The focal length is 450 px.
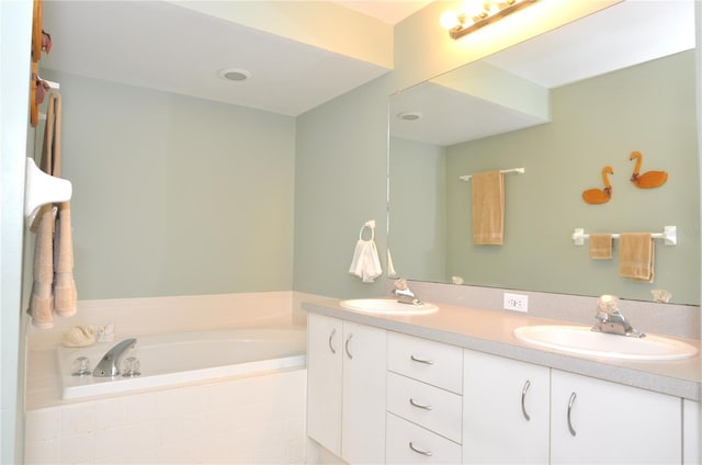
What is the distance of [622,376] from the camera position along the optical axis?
1132 mm

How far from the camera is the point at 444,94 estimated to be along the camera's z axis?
254cm

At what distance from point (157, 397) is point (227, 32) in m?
1.82

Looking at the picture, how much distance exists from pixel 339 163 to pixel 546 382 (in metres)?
2.26

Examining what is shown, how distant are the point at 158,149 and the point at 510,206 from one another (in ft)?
7.82

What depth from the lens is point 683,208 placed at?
5.10 feet

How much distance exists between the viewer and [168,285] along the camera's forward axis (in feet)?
10.5

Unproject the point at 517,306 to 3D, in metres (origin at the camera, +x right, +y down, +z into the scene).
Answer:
(0.76, 0.34, 2.06)

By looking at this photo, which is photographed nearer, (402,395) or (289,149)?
(402,395)

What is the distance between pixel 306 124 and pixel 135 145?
1.29 metres

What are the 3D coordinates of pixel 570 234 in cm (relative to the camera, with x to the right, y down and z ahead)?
(92, 1, 189)

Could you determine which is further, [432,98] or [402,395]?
[432,98]

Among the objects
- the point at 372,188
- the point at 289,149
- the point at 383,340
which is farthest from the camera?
the point at 289,149

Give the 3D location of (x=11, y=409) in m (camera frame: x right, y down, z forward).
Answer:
(-0.65, 0.34, 0.86)

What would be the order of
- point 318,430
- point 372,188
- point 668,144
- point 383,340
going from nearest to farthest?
point 668,144 < point 383,340 < point 318,430 < point 372,188

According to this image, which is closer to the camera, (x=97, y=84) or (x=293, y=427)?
(x=293, y=427)

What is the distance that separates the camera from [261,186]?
3.62 m

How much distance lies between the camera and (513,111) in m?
2.15

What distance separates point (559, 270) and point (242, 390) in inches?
63.5

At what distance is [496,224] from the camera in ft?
7.34

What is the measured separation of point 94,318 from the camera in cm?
291

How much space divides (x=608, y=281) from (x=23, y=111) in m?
1.89

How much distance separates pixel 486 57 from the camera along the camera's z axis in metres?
2.29
